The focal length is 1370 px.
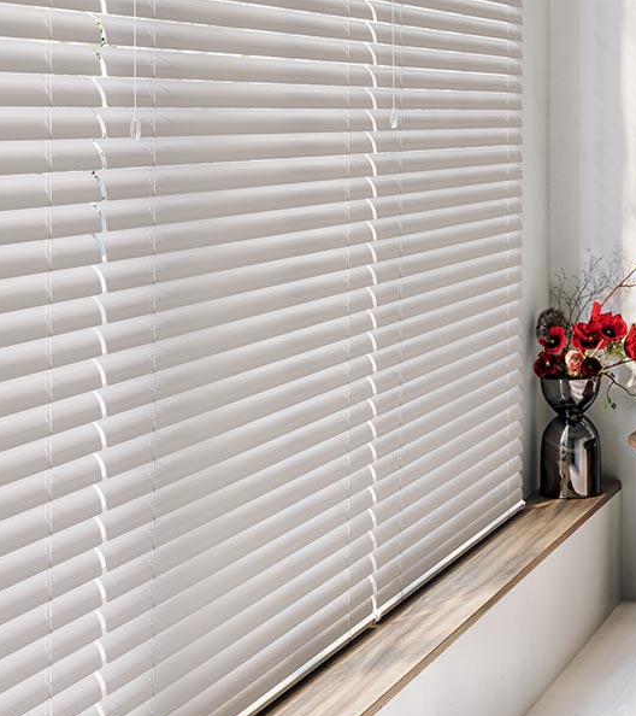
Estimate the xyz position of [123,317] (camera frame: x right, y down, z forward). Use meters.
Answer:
(-0.24, -0.05, 1.71)

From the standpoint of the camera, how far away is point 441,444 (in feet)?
9.41

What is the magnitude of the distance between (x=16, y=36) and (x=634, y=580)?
2831mm

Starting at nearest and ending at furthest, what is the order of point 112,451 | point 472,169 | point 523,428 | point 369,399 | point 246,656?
1. point 112,451
2. point 246,656
3. point 369,399
4. point 472,169
5. point 523,428

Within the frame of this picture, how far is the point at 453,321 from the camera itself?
9.57 ft

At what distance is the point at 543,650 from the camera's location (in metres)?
3.15

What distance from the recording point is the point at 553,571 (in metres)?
3.23

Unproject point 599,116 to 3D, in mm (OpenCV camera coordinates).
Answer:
(778, -668, 3746)

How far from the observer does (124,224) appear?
1706 mm

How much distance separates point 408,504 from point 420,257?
19.3 inches

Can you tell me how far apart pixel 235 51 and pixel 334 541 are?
87 cm

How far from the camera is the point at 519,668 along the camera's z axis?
2.99 metres

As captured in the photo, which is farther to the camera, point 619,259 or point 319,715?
point 619,259

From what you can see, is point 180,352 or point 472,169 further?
point 472,169

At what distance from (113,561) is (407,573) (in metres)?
1.15

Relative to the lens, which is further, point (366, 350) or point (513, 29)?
point (513, 29)

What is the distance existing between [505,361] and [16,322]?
1.94 m

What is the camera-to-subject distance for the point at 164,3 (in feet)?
5.82

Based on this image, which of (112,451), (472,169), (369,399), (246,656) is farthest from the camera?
(472,169)

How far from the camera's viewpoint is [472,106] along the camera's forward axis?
3.03 m

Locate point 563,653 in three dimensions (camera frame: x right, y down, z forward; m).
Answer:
(0.59, 0.71, 3.29)

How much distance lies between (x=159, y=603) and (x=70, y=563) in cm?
22

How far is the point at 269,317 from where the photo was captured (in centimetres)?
209
